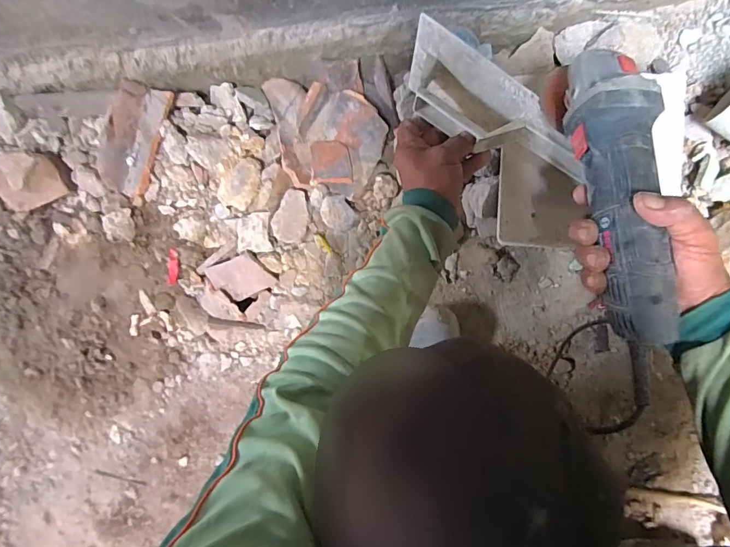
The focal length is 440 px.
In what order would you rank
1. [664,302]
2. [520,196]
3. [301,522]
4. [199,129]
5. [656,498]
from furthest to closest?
[199,129], [656,498], [520,196], [664,302], [301,522]

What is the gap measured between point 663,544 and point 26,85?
1173 millimetres

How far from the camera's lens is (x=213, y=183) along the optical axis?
0.72 m

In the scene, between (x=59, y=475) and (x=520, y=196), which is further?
(x=59, y=475)

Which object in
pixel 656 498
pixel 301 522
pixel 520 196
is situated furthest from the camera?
pixel 656 498

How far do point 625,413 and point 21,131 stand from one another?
1047mm

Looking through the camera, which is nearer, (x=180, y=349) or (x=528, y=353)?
(x=528, y=353)

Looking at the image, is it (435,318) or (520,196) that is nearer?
(520,196)

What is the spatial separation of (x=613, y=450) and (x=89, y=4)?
3.013 ft

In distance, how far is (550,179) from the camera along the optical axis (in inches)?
19.98

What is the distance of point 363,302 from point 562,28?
0.49 metres

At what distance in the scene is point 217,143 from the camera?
27.91 inches

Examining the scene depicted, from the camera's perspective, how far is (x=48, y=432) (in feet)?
2.48

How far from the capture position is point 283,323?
2.311 feet

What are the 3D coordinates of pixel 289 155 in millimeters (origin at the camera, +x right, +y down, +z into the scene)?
(-115, -186, 694)

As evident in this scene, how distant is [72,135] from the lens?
762 mm

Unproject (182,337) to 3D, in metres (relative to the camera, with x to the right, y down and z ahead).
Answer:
(-0.291, 0.103, 0.728)

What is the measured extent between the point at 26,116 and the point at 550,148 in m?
0.82

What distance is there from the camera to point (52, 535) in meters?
0.75

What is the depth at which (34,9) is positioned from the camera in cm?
59.0

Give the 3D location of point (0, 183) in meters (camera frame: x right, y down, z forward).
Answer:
(-0.588, -0.146, 0.759)

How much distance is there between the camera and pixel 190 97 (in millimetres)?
718

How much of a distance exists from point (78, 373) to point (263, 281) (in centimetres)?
34.4
